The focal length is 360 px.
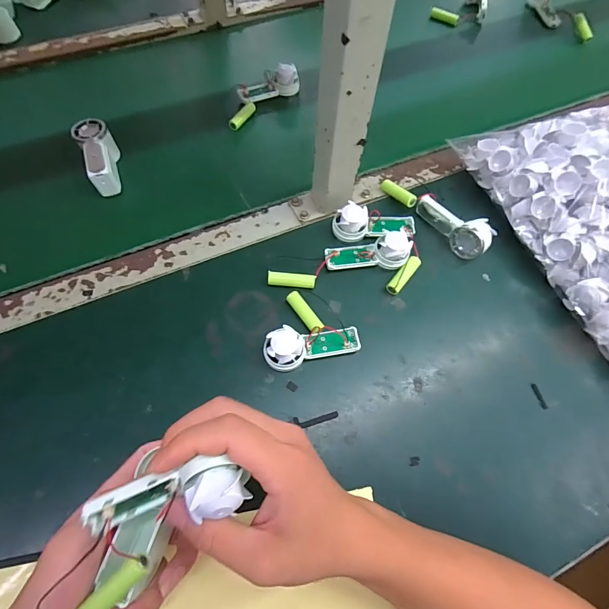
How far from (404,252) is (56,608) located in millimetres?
380

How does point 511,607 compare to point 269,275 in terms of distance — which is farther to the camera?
point 269,275

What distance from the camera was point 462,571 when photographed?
0.24m

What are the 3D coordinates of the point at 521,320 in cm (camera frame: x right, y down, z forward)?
(23.6, 1.8, 39.2)

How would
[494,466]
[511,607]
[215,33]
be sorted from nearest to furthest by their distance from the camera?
[511,607] → [494,466] → [215,33]

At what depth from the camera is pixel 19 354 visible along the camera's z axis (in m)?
0.34

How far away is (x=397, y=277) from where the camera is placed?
0.39 meters

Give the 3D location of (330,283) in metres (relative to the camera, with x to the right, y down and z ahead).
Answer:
(0.029, -0.023, 0.396)

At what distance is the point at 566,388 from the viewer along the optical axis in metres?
0.36

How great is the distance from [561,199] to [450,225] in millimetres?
117

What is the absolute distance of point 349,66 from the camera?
0.29 metres

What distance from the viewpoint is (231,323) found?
37.4cm

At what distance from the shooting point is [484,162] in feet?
1.42

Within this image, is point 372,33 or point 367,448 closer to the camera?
point 372,33

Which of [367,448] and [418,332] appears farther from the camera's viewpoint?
[418,332]

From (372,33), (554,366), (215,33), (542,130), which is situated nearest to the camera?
(372,33)

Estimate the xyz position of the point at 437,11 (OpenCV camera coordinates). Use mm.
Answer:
(237, -524, 644)

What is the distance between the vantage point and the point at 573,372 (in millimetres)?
366

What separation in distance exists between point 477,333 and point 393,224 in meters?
0.15

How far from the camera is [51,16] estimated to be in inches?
25.01

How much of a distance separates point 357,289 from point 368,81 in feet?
0.64

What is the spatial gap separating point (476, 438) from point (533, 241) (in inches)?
9.01

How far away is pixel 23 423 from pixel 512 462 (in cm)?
44.9
